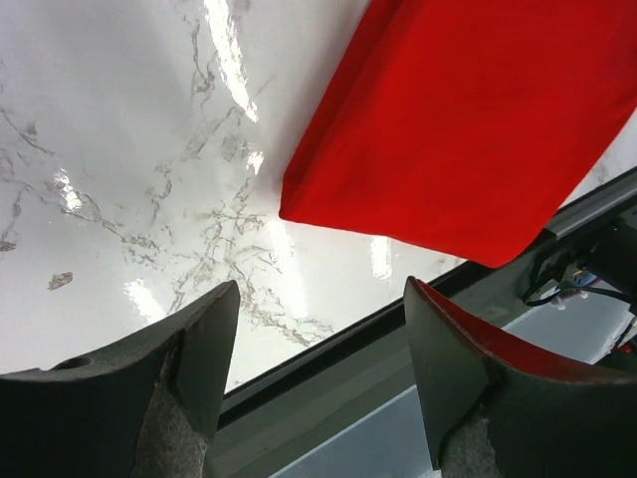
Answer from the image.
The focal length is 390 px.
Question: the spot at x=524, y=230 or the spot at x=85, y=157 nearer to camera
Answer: The spot at x=85, y=157.

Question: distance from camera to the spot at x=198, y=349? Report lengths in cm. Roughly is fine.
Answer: 10 cm.

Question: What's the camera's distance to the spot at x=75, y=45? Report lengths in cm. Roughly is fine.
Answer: 12 cm.

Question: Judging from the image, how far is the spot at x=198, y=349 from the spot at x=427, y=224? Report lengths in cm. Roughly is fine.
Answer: 17 cm.

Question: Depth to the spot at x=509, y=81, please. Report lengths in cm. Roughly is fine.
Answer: 21 cm.

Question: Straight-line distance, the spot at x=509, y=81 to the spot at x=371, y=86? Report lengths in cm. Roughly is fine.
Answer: 9 cm.

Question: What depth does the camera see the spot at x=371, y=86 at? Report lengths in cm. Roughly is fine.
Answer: 17 cm.

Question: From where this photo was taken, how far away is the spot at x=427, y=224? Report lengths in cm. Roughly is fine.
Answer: 24 cm.

